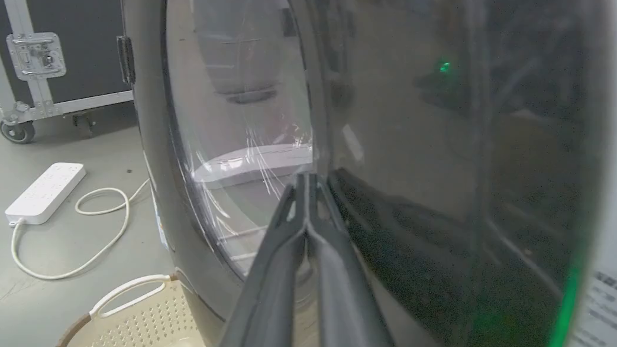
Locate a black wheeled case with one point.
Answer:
(59,25)

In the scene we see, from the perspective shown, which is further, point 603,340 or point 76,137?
point 76,137

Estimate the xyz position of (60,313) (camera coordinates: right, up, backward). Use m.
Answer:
(-0.482, -0.274, -0.534)

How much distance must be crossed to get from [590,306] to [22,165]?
50.93 inches

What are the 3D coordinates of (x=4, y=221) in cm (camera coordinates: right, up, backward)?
(-77.2, -12.4, -68.2)

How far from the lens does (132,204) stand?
0.808 metres

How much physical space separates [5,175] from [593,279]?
4.151 feet

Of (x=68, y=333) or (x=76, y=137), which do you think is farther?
(x=76, y=137)

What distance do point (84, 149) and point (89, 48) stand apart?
349 millimetres

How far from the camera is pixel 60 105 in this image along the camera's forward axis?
88.3cm

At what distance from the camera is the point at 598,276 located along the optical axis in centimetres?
14.4

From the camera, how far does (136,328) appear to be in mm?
473

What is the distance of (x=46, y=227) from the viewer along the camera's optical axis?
69.5 cm

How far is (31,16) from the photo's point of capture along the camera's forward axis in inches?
28.50

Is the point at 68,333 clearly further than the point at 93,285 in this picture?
No

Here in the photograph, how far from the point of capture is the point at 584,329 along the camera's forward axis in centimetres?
15.5

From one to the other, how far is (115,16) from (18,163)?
0.570 metres

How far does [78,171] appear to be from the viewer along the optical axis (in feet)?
2.793

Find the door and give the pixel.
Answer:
[396, 132]
